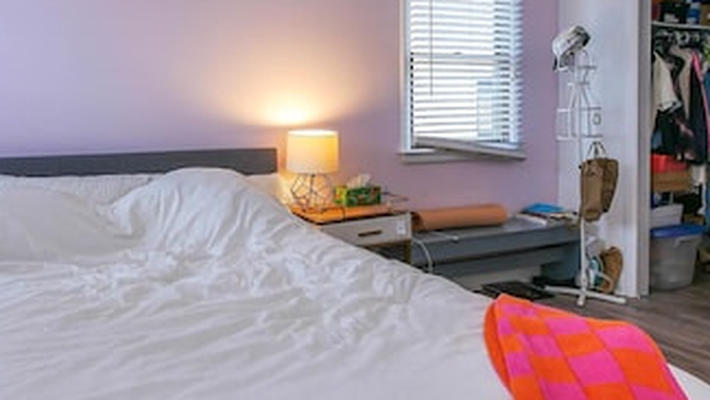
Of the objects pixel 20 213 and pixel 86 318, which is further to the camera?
pixel 20 213

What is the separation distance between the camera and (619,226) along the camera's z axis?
4.19m

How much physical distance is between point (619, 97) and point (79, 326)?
367 centimetres

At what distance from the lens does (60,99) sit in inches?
103

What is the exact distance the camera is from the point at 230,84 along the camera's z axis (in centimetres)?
312

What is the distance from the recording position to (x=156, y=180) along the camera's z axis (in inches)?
99.7

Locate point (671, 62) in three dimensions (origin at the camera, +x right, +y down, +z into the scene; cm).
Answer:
(193, -89, 421)

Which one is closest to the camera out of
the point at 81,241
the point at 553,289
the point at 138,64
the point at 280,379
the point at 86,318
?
the point at 280,379

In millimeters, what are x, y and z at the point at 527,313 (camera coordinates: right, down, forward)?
(363, 243, 1487)

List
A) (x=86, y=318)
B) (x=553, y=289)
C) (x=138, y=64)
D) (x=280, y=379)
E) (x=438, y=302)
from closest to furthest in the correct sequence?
1. (x=280, y=379)
2. (x=86, y=318)
3. (x=438, y=302)
4. (x=138, y=64)
5. (x=553, y=289)

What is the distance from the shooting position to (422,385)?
45.3 inches

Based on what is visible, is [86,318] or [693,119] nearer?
[86,318]

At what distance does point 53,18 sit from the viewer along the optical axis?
2.55 metres

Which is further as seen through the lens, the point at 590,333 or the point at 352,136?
the point at 352,136

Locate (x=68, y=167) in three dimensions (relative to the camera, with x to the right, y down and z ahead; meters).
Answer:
(-1.31, -0.14, 2.60)

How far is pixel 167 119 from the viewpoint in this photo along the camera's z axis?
293 centimetres

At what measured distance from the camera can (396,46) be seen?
3.73 meters

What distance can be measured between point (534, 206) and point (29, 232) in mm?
3381

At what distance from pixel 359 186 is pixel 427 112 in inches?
32.6

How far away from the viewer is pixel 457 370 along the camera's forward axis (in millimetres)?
1218

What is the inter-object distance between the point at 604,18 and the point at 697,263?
1.88 m

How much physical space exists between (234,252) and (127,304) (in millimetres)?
674

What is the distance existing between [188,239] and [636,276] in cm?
299
